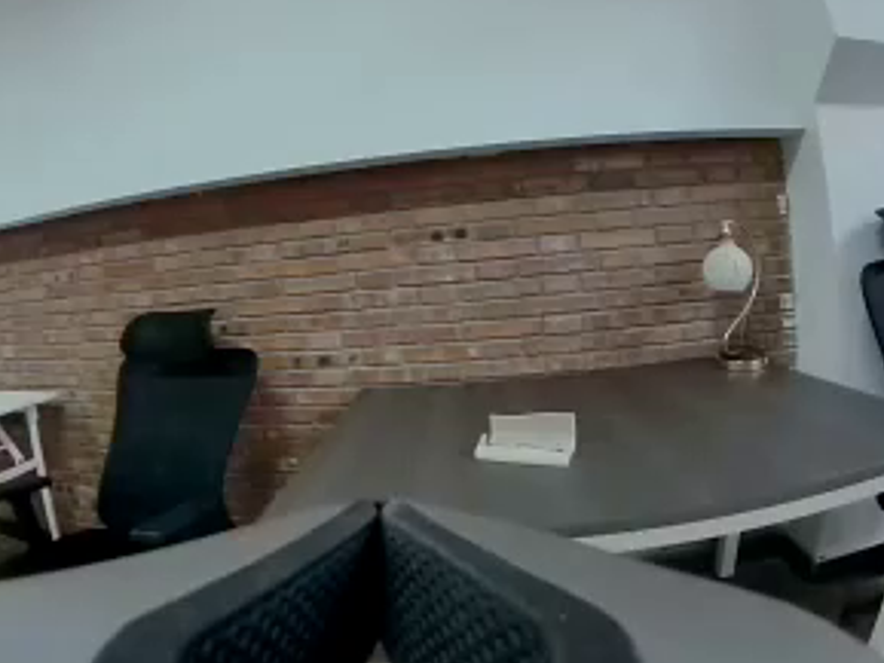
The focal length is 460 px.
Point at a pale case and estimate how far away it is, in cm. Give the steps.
Location: (527, 435)
Edge pixels: (478, 439), (576, 439)
Apparent span = 576 - 478 = 98 px
Physical span ≈ 18.3 cm
Depth = focal length × physical span / apparent span = 460 × 18.3 / 98 = 85.9 cm
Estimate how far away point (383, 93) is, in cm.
122.5
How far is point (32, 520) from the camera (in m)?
1.04
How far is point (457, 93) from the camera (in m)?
1.20
